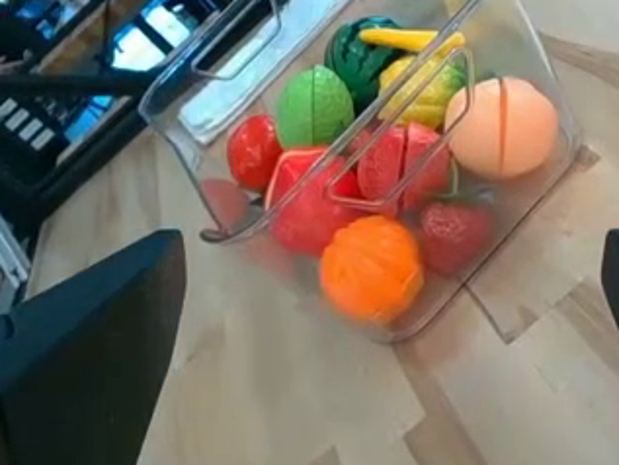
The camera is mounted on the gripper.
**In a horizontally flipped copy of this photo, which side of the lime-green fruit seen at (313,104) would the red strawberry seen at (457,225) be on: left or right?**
left

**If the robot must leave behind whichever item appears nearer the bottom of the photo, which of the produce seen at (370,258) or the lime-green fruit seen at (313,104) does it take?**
the lime-green fruit

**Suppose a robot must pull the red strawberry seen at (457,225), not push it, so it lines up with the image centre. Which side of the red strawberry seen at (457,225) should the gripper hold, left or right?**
left

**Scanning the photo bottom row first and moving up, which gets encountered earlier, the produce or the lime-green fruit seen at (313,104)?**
the produce

